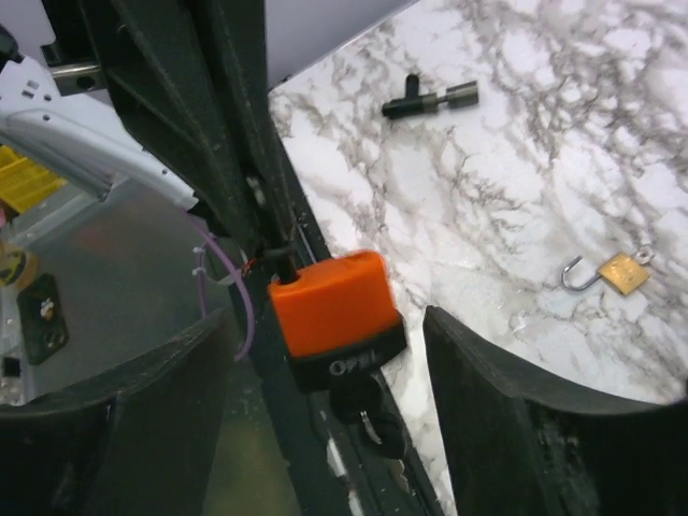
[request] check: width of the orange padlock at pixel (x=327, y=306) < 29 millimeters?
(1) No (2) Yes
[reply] (1)
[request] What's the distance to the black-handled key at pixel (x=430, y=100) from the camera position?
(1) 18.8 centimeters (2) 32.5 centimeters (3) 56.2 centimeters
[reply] (3)
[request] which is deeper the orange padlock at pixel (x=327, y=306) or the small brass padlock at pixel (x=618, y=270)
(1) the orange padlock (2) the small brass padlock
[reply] (2)
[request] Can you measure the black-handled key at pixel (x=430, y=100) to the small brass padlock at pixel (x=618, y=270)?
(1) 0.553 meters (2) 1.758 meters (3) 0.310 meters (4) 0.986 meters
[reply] (3)
